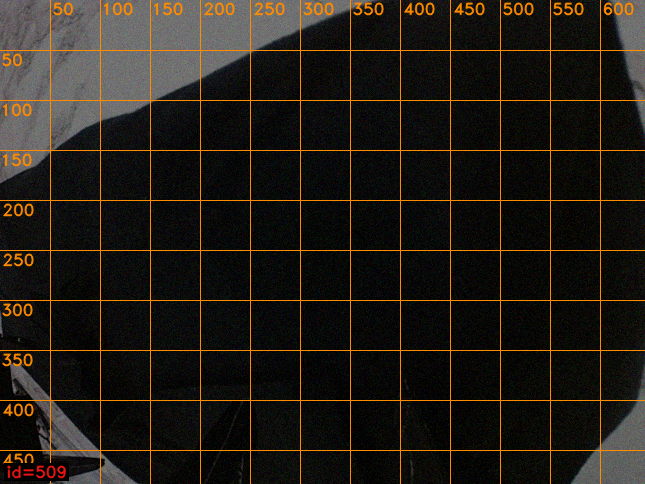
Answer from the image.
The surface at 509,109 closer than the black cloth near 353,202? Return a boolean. true
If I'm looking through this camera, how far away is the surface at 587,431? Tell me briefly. It's about 7.7 cm away.
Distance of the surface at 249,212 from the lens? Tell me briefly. Somewhere near 11.4 cm.
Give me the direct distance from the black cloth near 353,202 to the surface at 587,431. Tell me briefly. The distance is about 10.9 cm.
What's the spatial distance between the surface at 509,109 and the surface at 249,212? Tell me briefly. 8.4 cm
